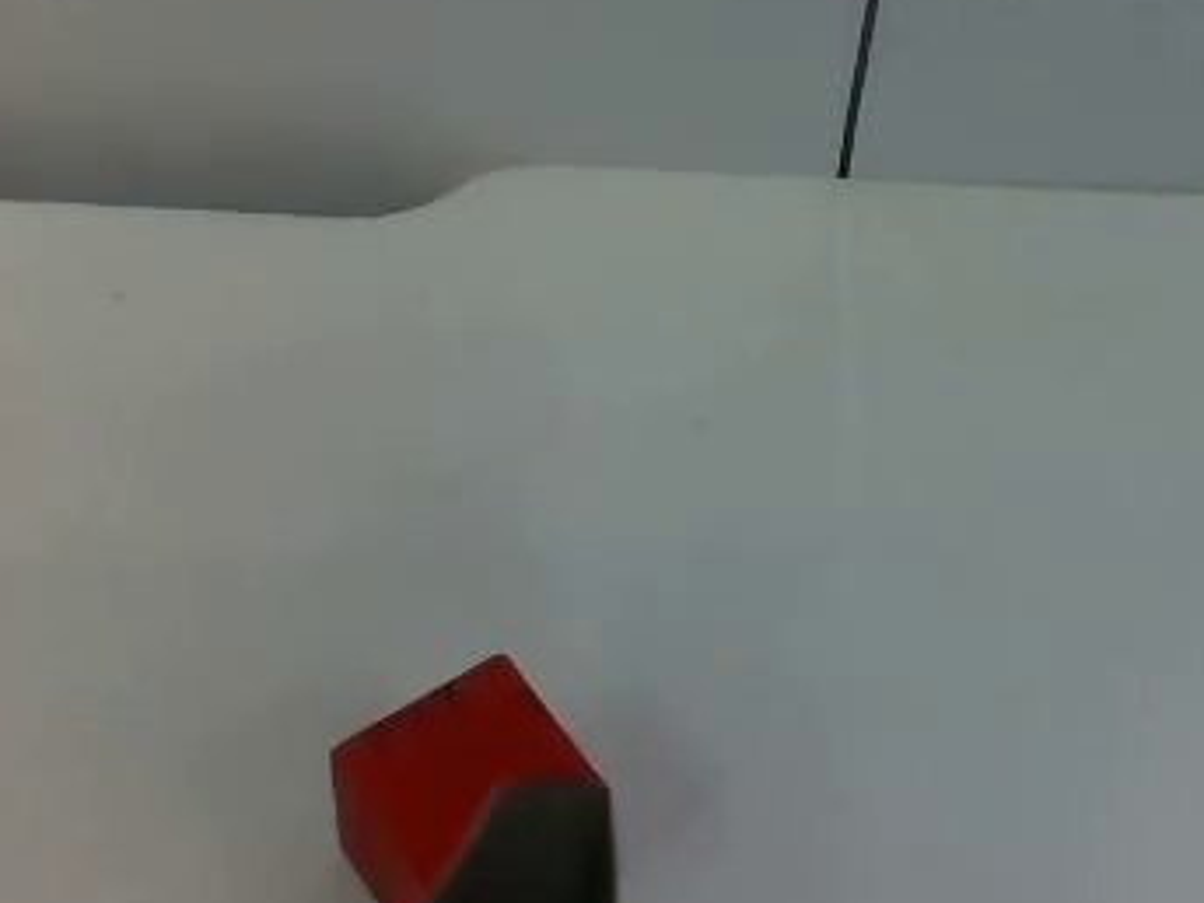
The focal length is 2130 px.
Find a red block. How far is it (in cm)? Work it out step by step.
Position in the image: (421, 771)
Endpoints: (346, 854), (543, 708)
Size in the image = √((543 - 346)² + (854 - 708)²) = 245 px
True size ≈ 6.3 cm
Distance from the camera = focal length × true size / size in the image = 2130 × 6.3 / 245 = 54.8 cm
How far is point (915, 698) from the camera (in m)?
0.59
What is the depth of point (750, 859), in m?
0.56
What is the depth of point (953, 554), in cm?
62.9
